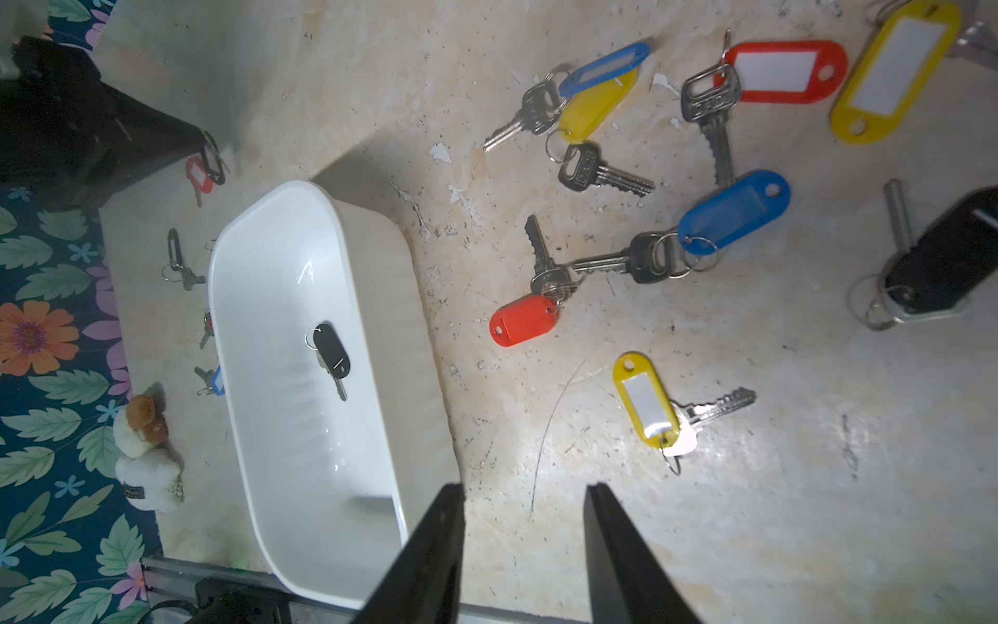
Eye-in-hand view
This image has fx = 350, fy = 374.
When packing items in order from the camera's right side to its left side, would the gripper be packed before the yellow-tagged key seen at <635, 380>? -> no
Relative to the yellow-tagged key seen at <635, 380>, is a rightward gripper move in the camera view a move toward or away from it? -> toward
